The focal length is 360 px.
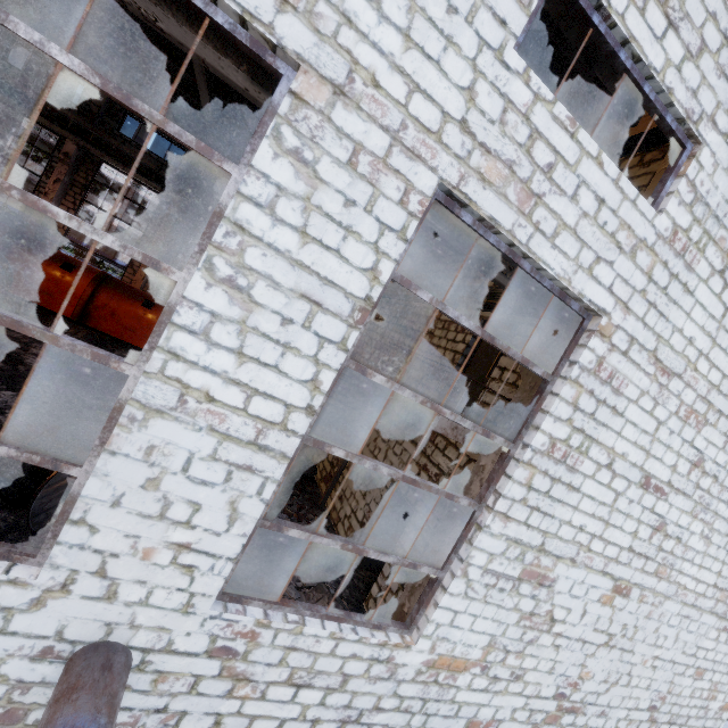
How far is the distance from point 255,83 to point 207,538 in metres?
4.69

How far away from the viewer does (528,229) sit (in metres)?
4.15

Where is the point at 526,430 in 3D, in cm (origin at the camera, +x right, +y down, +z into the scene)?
(223, 92, 501)

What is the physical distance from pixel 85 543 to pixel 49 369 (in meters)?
9.10

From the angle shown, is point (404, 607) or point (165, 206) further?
point (165, 206)

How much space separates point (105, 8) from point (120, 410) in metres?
17.3

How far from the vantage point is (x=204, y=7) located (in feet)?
9.59

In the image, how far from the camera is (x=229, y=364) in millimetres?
3439

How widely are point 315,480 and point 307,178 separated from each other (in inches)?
411

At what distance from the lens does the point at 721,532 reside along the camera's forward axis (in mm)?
6980

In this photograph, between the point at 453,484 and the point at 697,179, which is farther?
the point at 453,484

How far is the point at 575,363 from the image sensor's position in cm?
486

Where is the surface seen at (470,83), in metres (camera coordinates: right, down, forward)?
(1.05, -2.76, 3.58)

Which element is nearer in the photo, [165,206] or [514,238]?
[514,238]

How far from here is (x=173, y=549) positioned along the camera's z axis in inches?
144

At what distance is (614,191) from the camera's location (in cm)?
443

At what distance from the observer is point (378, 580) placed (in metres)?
7.44

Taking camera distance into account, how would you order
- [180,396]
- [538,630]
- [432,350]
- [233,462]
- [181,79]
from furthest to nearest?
[181,79] > [432,350] > [538,630] > [233,462] > [180,396]

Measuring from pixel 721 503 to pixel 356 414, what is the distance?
852 centimetres

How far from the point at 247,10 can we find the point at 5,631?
5.77 metres

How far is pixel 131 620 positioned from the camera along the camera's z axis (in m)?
3.68

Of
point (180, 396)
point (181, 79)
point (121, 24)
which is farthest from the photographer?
point (181, 79)

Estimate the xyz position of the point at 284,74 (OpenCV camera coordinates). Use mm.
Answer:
(-695, -2544, 3199)
